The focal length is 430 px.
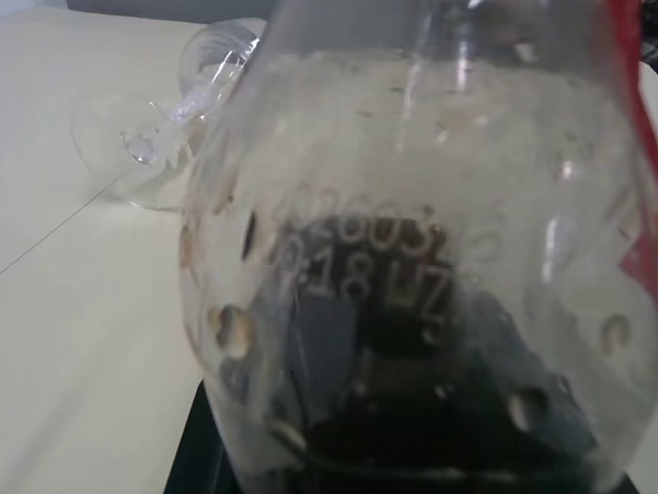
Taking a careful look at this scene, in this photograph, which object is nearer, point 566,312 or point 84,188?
point 566,312

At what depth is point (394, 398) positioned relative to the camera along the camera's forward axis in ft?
0.215

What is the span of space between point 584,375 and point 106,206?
0.239 metres

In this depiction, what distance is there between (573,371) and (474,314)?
0.044m

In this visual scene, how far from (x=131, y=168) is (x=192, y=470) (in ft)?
0.666

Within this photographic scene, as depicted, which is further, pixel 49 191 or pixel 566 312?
pixel 49 191

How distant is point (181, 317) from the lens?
18.0 centimetres

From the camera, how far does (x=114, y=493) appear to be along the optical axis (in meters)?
0.126

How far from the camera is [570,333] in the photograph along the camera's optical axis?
139 millimetres

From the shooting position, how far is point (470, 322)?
11.0 centimetres

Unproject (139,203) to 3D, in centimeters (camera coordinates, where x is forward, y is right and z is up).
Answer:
(24.1, -10.6, 2.5)

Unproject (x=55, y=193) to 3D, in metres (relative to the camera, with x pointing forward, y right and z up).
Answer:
(0.249, -0.159, 0.031)

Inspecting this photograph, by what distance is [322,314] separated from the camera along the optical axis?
0.326ft

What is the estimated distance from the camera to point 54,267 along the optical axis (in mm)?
202

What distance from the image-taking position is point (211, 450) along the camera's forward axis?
2.56 inches

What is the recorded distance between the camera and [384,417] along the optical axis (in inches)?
2.44

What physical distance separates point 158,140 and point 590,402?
0.220m

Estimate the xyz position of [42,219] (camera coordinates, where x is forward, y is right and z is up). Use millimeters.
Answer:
(230, -154, 15)

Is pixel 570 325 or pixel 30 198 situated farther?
pixel 30 198

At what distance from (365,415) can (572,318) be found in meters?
0.111

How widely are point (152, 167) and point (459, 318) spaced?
18.6cm
